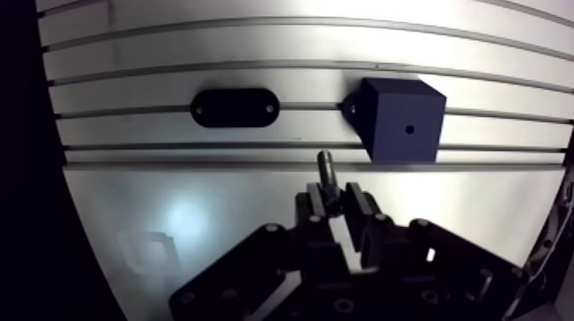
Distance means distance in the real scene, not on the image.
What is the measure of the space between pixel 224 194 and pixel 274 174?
0.238 feet

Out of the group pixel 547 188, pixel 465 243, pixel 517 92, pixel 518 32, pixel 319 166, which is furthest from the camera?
pixel 547 188

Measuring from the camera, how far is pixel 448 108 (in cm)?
37.2

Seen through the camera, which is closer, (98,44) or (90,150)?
(98,44)

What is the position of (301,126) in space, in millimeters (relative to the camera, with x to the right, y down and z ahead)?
(31, -44, 389)

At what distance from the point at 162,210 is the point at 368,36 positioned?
1.152ft

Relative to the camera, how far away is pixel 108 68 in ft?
1.18

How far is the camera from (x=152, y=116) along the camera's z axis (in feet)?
1.28

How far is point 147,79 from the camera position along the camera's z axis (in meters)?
0.37

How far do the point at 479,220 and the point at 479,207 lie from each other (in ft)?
0.09

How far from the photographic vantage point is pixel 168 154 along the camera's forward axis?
413 mm

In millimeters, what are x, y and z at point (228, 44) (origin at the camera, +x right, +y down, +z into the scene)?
(-51, -133, 346)

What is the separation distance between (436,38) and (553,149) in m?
0.29

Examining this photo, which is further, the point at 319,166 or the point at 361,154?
the point at 361,154

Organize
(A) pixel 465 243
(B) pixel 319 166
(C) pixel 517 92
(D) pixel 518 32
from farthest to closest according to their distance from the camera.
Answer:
(C) pixel 517 92 → (D) pixel 518 32 → (B) pixel 319 166 → (A) pixel 465 243

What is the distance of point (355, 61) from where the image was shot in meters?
0.35

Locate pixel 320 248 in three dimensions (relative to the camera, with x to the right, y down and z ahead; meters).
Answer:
(0.016, 0.029, 0.111)

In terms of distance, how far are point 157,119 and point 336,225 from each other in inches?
10.96

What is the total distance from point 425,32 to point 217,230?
14.86 inches

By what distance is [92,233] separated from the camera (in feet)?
1.54

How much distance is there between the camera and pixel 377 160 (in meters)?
0.33

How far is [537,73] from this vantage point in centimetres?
33.1

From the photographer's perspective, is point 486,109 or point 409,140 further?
point 486,109
